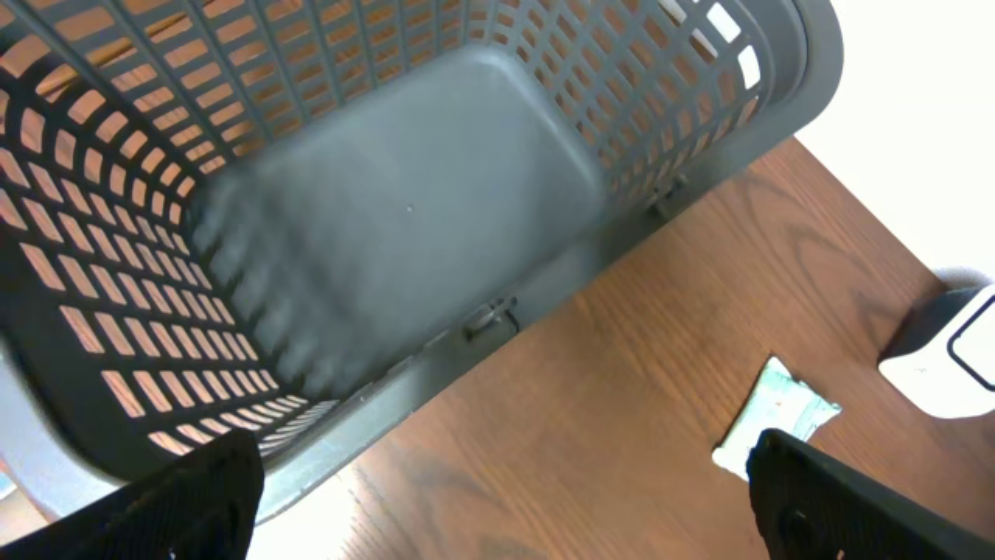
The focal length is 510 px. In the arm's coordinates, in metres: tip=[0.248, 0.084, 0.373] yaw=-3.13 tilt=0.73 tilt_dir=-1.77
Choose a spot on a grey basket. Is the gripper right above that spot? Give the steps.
Grey basket: at (316, 196)
Where the gripper would land: (422, 420)
Gap right in the picture: about -0.112 m
Gap up in the picture: about 0.208 m
Picture right, in the arm's axes = (cos(yaw), sin(yaw)) = (cos(-3.13), sin(-3.13)) = (-1.000, -0.012)
Picture up, in the arm's axes = (-sin(yaw), cos(yaw)) = (0.012, -1.000)
Move = gap right * picture right + gap up * picture up = -0.112 * (-1.000, -0.012) + 0.208 * (0.012, -1.000) = (0.114, -0.207) m
New position = tip + move = (0.248, 0.084) + (0.114, -0.207) = (0.362, -0.123) m
Distance to move = sqrt(0.114^2 + (-0.207)^2) = 0.236 m
Lined up (within 0.02 m)? 0.236 >= 0.02, so no
